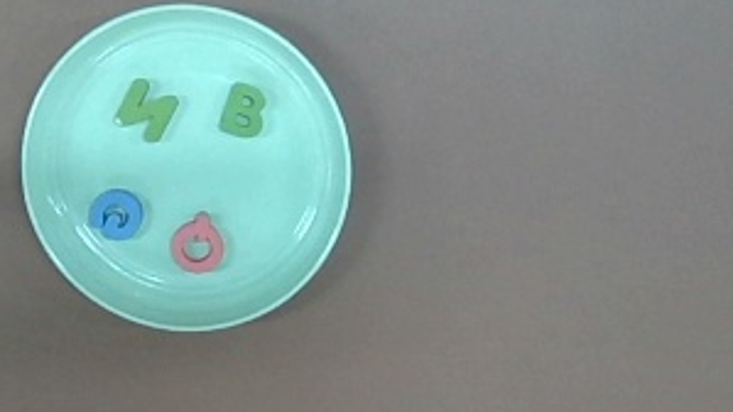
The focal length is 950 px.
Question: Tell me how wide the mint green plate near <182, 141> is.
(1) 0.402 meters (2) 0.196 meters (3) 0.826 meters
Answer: 2

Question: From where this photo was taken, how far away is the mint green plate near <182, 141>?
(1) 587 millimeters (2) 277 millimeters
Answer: 1

